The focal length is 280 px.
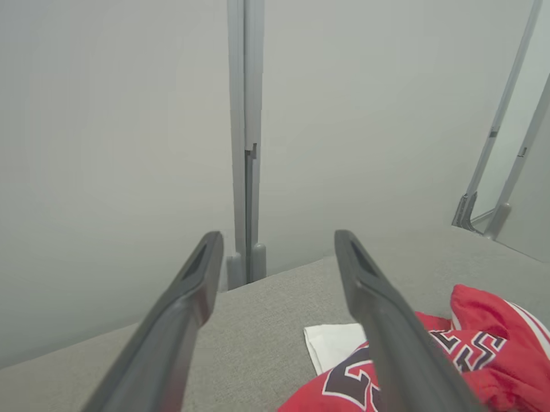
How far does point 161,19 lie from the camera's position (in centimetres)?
43.0

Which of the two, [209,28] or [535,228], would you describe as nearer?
[209,28]

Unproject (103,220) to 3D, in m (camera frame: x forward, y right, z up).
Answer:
(0.515, -0.306, -0.025)

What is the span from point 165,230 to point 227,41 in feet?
1.239

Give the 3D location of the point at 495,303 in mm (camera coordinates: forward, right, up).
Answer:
(290, 231, -103)

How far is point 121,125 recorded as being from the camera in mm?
466

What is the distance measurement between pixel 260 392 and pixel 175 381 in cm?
24.4

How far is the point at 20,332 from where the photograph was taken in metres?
0.519

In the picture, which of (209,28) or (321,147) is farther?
(321,147)

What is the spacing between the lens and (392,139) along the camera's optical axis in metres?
0.820

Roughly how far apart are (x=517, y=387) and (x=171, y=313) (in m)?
0.272

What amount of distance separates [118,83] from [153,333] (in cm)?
48.3

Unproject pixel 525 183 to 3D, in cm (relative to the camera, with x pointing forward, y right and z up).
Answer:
(98.6, 91.0, 8.2)

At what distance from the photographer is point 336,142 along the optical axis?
2.367 ft

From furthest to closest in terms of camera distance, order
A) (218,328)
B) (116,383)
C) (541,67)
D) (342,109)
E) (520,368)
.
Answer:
(541,67) > (342,109) > (218,328) > (520,368) > (116,383)

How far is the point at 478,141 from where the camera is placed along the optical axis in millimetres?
1069

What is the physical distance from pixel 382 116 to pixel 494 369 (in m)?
0.671

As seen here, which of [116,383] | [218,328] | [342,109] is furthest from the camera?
[342,109]

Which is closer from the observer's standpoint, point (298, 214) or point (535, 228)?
point (298, 214)

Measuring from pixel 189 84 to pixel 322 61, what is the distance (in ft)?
0.969

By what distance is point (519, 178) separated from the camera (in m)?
1.001

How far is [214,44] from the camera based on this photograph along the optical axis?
48.2cm

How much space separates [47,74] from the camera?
39.3cm
